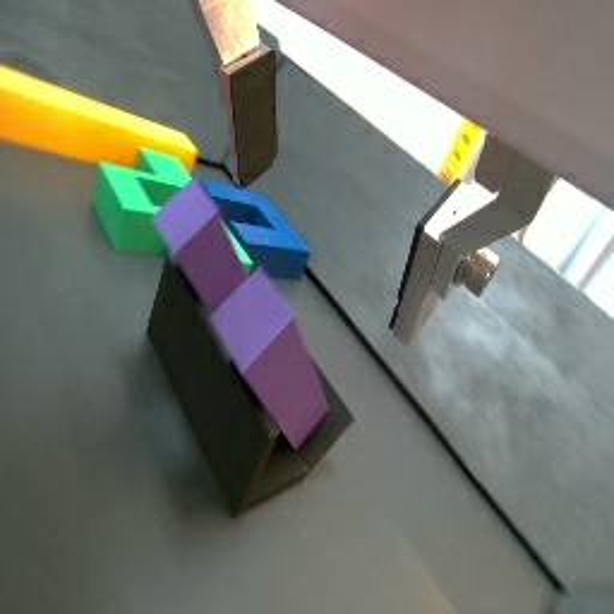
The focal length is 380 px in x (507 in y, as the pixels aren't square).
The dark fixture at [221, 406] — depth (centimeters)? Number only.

20.6

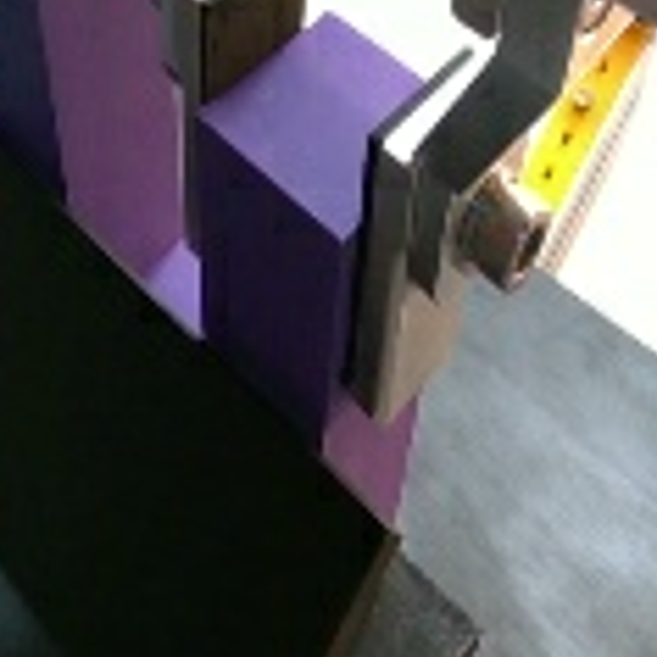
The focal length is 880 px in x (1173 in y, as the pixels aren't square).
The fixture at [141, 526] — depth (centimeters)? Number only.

14.8

